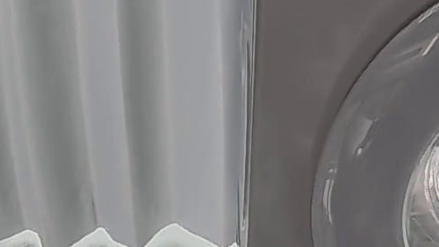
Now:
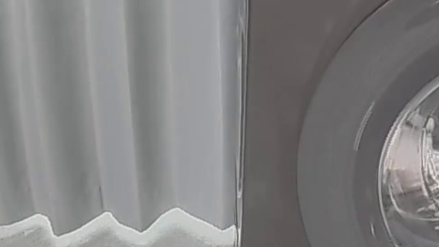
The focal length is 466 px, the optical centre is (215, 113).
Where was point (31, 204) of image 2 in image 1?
[20, 220]
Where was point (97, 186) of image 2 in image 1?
[89, 202]
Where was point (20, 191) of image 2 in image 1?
[7, 206]
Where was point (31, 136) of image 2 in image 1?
[19, 149]
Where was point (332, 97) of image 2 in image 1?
[355, 126]
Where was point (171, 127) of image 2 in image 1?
[168, 140]
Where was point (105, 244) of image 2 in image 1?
out of view
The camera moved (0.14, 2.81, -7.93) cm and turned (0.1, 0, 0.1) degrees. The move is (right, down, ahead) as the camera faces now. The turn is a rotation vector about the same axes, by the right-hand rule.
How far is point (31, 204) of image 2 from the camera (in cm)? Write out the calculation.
Match in image 1: (20, 220)
Lens distortion: too large to triangulate
Depth by eye ≈ 118.2 cm
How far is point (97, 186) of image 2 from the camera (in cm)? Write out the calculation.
Match in image 1: (89, 202)
Lens distortion: small
Without the rotation = (89, 202) rotated by (-0.1, 0, -0.1) degrees = (89, 203)
Parallax in y = 203 - 186 = 17 px
Pixels from centre = 203 - 113 = 90 px
Depth = (focal length * move down - pixels from centre * move ahead) / parallax = (466 * 2.81 - 90 * (-7.93)) / 17 = (1309.46 - (-713.7)) / 17 = 2023.16 / 17 = 119.0 cm
